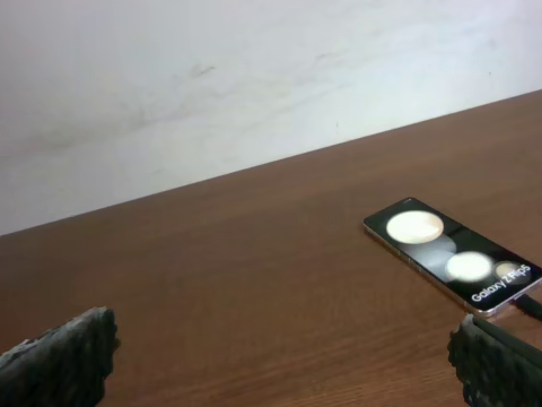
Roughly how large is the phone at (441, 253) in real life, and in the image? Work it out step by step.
Physical span ≈ 16.6 cm
Edges: (371, 215), (518, 296)
Span in the image = √((518 − 371)² + (296 − 215)²) = 168 px
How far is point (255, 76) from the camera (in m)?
0.561
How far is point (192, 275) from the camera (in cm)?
41.2
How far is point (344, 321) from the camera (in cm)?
30.7
